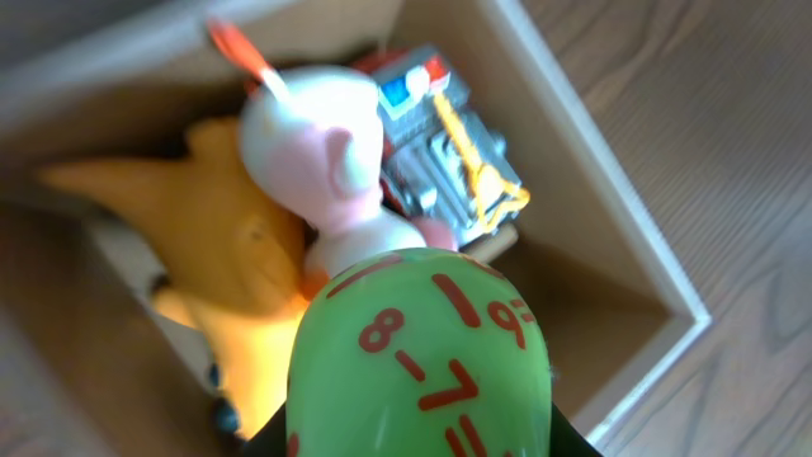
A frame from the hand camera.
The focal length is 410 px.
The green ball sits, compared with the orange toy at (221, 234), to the right in the photo.
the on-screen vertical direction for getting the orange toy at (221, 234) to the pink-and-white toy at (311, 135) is up
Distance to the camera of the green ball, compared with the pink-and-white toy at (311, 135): closer.
